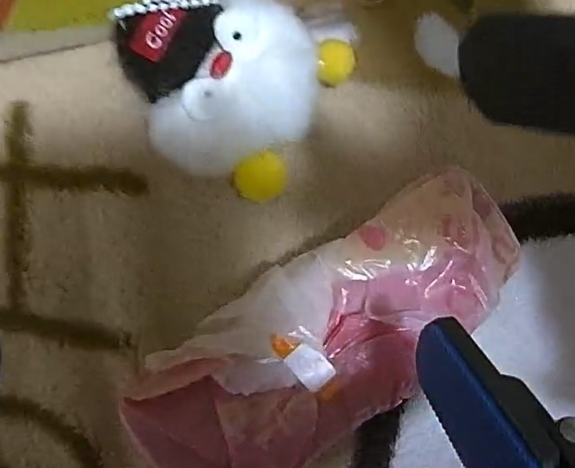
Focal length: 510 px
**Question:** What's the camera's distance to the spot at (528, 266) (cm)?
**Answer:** Around 18.3 cm.

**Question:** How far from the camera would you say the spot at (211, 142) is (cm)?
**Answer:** Around 16.3 cm.

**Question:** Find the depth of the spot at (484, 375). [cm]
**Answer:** Around 9.1 cm.

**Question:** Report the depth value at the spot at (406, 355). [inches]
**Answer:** Around 6.0 in.

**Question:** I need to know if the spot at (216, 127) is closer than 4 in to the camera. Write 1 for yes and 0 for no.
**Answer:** 0

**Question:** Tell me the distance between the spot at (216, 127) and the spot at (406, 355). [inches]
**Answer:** Around 3.7 in.

